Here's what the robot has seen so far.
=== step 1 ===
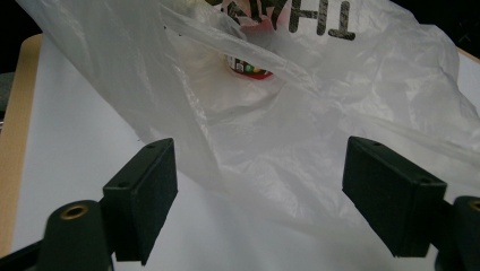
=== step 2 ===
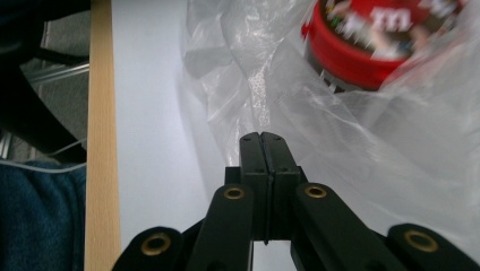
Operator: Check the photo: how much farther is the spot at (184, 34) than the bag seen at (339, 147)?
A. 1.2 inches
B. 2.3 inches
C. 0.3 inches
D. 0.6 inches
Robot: B. 2.3 inches
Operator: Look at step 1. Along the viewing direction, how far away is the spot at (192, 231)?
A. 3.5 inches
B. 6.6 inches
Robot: B. 6.6 inches
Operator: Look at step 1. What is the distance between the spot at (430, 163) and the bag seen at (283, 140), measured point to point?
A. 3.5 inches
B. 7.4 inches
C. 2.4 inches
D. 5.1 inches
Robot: D. 5.1 inches
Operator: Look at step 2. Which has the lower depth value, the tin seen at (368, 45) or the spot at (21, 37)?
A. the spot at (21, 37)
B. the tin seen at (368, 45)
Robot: B. the tin seen at (368, 45)
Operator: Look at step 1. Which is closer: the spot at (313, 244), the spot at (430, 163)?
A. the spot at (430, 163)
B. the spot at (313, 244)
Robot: B. the spot at (313, 244)
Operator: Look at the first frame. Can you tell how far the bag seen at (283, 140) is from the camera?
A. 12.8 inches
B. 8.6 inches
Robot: B. 8.6 inches
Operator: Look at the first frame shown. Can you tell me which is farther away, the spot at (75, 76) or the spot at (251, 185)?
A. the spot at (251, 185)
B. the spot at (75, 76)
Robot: B. the spot at (75, 76)
